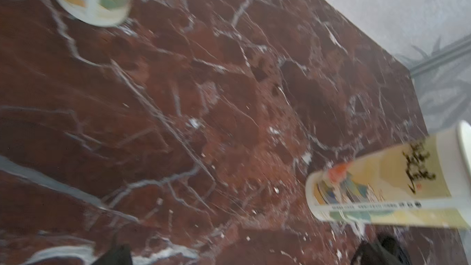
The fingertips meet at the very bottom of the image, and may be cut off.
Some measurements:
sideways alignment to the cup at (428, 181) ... 15.4 centimeters to the right
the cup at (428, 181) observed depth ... 19.3 centimeters
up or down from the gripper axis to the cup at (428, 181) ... down
